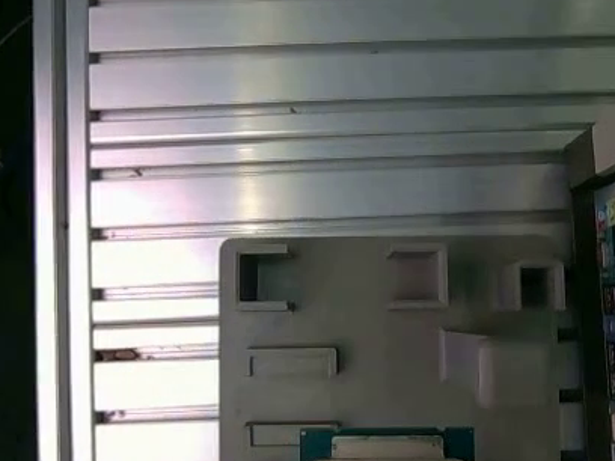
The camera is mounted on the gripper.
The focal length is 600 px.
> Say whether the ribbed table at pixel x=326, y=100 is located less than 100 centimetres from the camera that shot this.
Yes.
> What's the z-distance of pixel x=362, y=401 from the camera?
37.2 centimetres.
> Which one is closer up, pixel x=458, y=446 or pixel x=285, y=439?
Pixel x=458, y=446.
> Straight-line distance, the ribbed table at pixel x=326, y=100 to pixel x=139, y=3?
14.3 centimetres.
